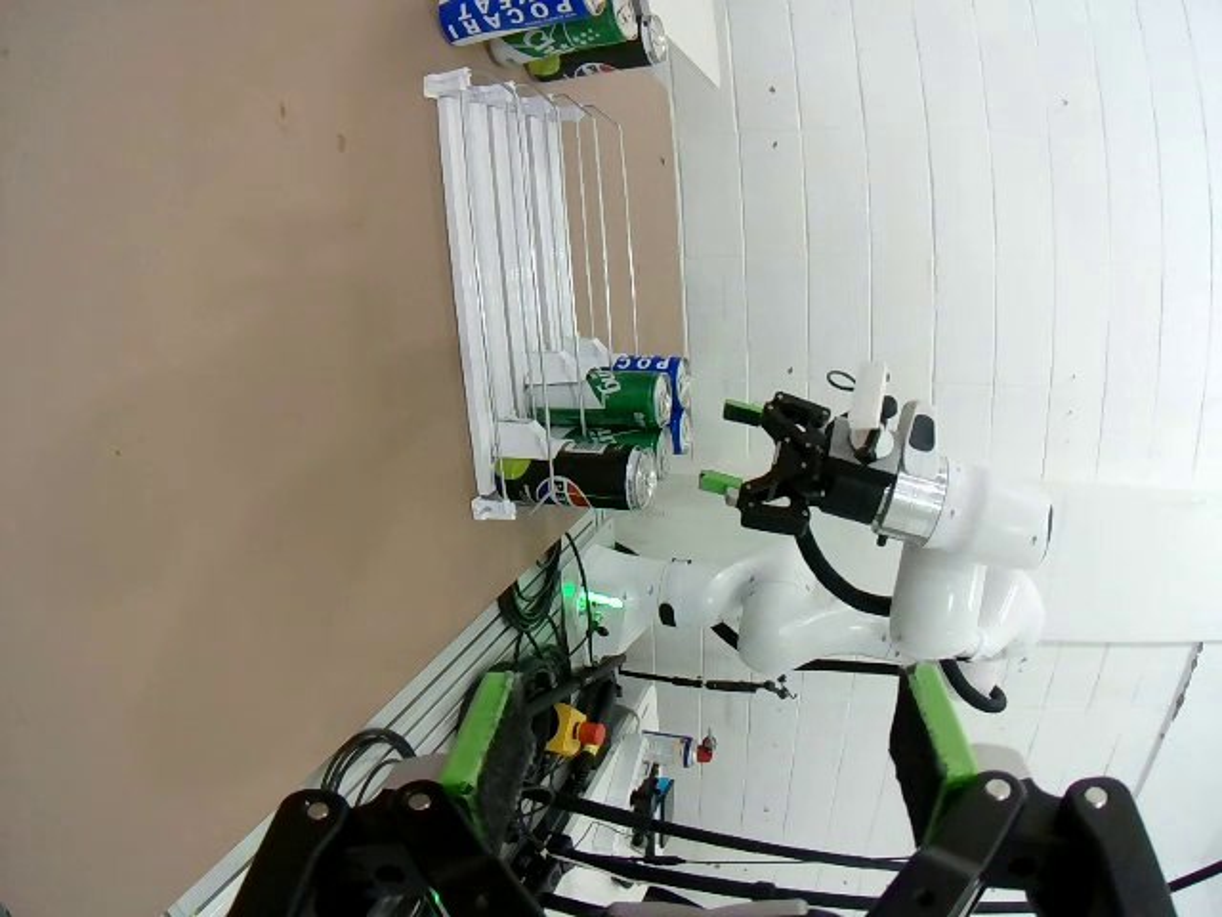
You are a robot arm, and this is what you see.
Relative to the photo, should the green-and-black can located at <621, 400> be pushed down or up so it arrives at the white rack located at <506, 144>?
Up.
Tell me if the white rack located at <506, 144> is up or down from the blue can located at <676, 367> in this photo.
Up.
Is the green-and-black can located at <621, 400> narrow enough to fit between fingers that open to 2 cm?
No.
Is the black can located at <600, 476> narrow enough to fit between fingers that open to 7 cm?
Yes.
To get the black can located at <600, 476> to the white rack located at <506, 144>, which way does it have to go in the frame: down or up?
Up.
